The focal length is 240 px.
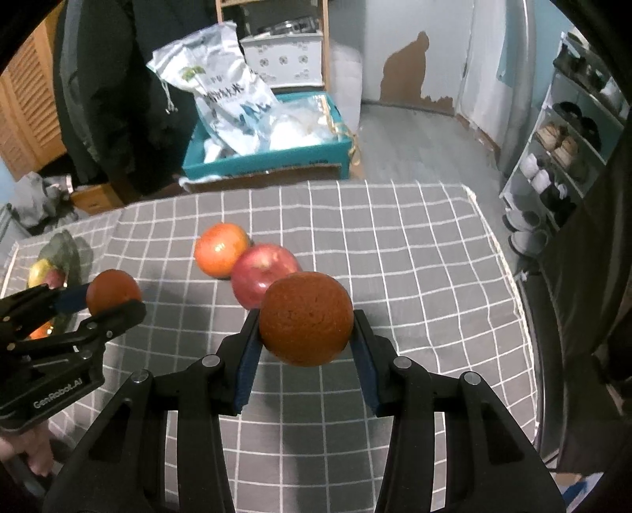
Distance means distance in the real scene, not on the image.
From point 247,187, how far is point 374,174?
2.063ft

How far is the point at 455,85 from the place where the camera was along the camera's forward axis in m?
1.105

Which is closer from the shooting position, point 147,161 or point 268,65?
point 268,65

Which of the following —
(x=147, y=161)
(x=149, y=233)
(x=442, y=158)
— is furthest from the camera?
(x=442, y=158)

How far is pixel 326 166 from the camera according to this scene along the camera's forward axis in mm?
482

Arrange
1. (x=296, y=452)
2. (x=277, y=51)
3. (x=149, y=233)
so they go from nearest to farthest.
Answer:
(x=296, y=452)
(x=149, y=233)
(x=277, y=51)

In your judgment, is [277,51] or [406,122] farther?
[406,122]

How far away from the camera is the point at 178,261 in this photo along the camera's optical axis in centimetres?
29.9

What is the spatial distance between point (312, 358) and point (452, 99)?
74.17 inches

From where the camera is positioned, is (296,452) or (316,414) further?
(316,414)

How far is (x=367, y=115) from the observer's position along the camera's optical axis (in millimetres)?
1245

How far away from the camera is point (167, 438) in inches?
6.72

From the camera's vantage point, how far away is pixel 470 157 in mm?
1022

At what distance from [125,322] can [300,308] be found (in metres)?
0.121

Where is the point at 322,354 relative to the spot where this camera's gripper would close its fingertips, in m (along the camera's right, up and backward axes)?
(0.006, -0.004, 0.035)

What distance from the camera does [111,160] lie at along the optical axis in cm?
45.2

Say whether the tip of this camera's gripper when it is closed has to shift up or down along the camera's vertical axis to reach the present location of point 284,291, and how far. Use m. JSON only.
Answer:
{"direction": "up", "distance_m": 0.022}

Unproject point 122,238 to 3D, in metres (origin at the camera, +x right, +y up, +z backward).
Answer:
(-0.291, 0.027, -0.306)

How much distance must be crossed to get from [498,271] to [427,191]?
0.154 m

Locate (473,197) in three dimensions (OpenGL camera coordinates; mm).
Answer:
(263, 91, -310)

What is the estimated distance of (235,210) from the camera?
0.319 metres

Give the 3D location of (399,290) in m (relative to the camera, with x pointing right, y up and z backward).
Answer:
(0.108, -0.041, -0.265)

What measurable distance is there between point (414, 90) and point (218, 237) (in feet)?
5.396

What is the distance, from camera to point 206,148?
20.56 inches

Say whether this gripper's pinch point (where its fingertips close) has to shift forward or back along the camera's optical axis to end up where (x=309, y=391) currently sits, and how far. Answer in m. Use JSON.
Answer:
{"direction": "forward", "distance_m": 0.084}

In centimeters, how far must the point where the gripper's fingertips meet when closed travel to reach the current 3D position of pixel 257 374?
13.9

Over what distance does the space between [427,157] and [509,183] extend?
0.428 meters
